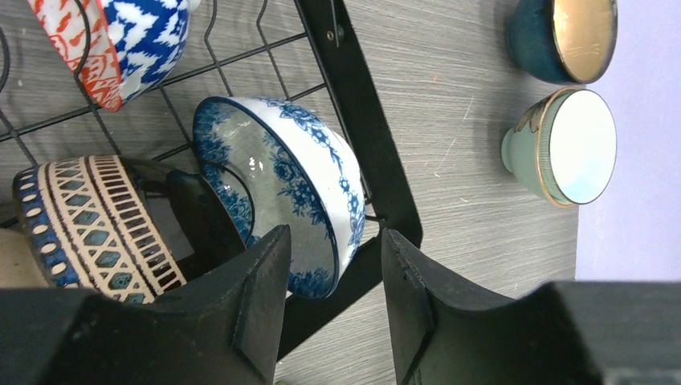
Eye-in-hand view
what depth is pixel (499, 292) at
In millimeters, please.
408 mm

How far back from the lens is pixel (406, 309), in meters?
0.090 m

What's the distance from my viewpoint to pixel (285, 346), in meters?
0.208 m

